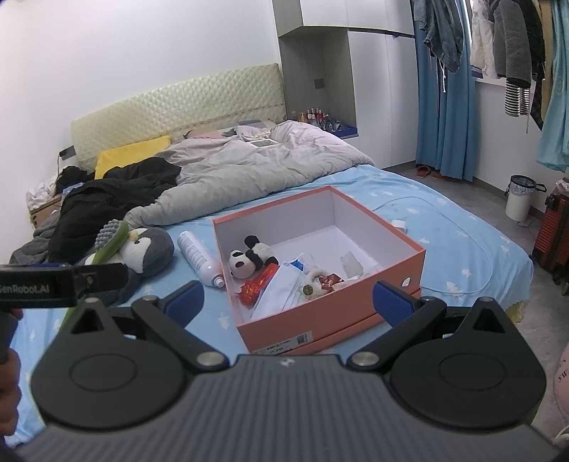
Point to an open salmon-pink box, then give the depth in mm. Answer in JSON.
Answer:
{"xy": [414, 256], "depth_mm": 366}

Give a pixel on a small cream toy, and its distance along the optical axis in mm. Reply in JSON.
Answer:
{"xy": [311, 288], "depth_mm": 464}

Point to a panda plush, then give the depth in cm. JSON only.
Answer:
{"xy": [248, 261], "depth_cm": 55.3}

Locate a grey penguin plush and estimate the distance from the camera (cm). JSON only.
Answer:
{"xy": [149, 248], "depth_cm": 58.1}

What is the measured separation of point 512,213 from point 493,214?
16.8 centimetres

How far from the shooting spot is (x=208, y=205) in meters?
0.84

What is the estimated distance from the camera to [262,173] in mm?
904

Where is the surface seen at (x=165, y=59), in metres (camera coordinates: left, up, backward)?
(1.000, 1.301, -1.661)

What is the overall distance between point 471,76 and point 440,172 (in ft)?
3.10

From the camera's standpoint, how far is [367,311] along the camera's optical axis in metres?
0.38

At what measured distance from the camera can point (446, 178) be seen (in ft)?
7.02

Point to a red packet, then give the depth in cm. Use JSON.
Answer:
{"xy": [254, 284], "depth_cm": 51.1}

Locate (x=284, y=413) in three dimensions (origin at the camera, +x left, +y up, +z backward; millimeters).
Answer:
(1, -37, -41)

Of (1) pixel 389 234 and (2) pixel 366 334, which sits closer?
(2) pixel 366 334

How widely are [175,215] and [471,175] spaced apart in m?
2.31

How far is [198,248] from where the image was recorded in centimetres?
61.5

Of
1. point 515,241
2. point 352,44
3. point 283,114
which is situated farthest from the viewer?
point 283,114

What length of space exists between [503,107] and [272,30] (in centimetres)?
201.3

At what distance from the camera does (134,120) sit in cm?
171.6

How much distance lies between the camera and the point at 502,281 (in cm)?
43.8

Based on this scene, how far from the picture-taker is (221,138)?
55.18 inches

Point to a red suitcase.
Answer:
(554, 234)

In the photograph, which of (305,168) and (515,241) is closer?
(305,168)
